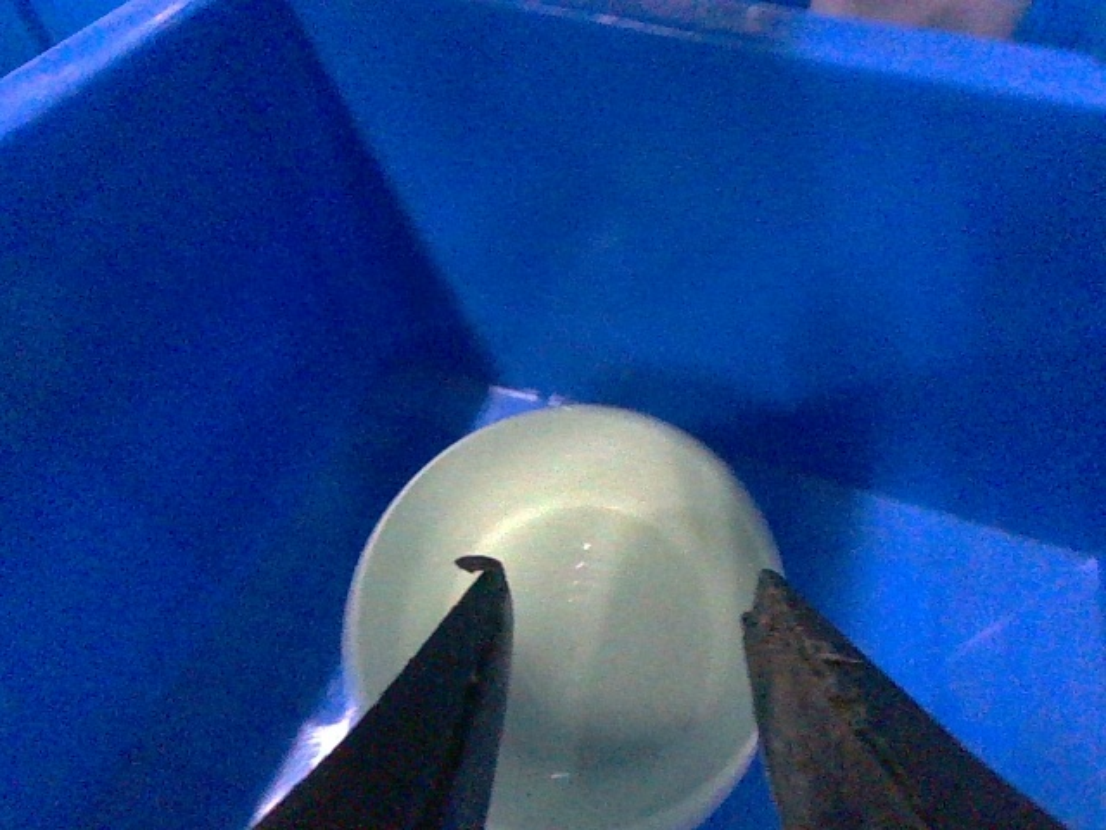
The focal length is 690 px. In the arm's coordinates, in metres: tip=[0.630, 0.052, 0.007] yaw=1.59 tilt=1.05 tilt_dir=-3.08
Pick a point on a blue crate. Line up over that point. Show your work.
Blue crate: pixel (616, 165)
Going straight down, the gripper lands at: (620, 718)
Offset right in the picture ≈ 0.001 m
Offset up in the picture ≈ 0.140 m
Picture right, in the arm's axes = (cos(yaw), sin(yaw)) = (cos(1.59), sin(1.59)) = (-0.019, 1.000)
Picture up, in the arm's axes = (-sin(yaw), cos(yaw)) = (-1.000, -0.019)
Move = offset right * picture right + offset up * picture up = 0.001 * (-0.019, 1.000) + 0.140 * (-1.000, -0.019) = (-0.140, -0.002) m
Target = tip + move = (0.630, 0.052) + (-0.140, -0.002) = (0.490, 0.050) m
Length of the move = sqrt((-0.140)^2 + (-0.002)^2) = 0.140 m
Already lined up (within 0.02 m)? 0.140 >= 0.02, so no
